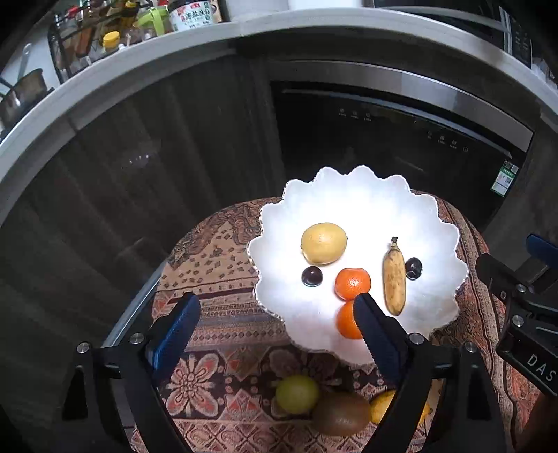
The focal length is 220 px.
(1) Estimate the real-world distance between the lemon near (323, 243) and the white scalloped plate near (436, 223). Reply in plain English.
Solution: 0.175 meters or so.
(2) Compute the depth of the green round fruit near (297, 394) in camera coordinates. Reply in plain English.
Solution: It's 0.171 meters away.
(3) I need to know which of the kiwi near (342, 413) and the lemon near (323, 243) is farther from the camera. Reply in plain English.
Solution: Looks like the lemon.
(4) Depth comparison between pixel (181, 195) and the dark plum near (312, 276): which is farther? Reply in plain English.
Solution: Pixel (181, 195), by depth.
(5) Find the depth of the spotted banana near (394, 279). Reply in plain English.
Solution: 0.236 meters or so.
